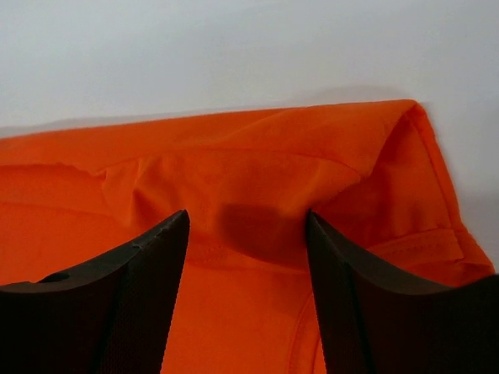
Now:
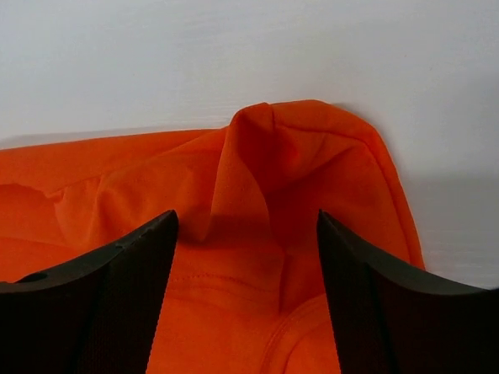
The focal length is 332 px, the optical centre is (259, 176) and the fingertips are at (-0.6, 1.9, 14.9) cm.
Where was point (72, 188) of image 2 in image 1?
[114, 168]
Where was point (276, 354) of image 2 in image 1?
[310, 320]
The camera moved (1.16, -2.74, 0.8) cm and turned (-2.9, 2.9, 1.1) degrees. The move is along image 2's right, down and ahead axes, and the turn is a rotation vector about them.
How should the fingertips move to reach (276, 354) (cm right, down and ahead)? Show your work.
Match in image 1: (310, 320)
Lens distortion: small
Corrected for the turn = (310, 320) rotated by (2.9, -2.9, -1.1) degrees = (295, 299)
Parallax in y = 299 - 354 = -55 px
Pixels from centre = 299 - 176 = 123 px
Depth = (focal length * move down - pixels from centre * move ahead) / parallax = (332 * (-2.74) - 123 * 0.8) / (-55) = (-909.68 - 98.4) / (-55) = -1008.08 / (-55) = 18.3 cm
Right of the camera = (x - centre x) * depth / focal length = (276 - 259) * 18.3 / 332 = 0.9 cm
Down from the camera = (y - centre y) * depth / focal length = (354 - 176) * 18.3 / 332 = 9.8 cm
From the fingertips = (right, down, depth) - fingertips = (0.9, 9.8, 18.3) - (-0.6, 1.9, 14.9) = (1.5, 7.9, 3.4) cm
Between the fingers? no
